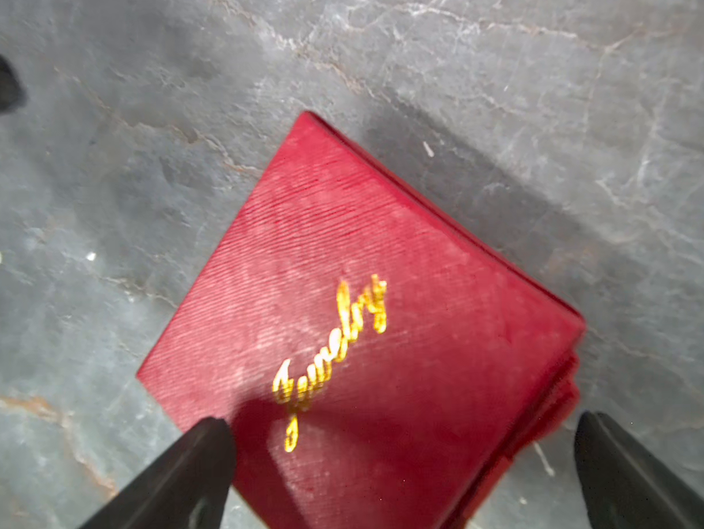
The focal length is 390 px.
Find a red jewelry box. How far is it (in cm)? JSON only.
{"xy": [377, 350], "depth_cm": 9.0}
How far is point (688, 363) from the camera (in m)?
0.107
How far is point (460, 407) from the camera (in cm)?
8.5
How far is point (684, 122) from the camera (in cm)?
11.2
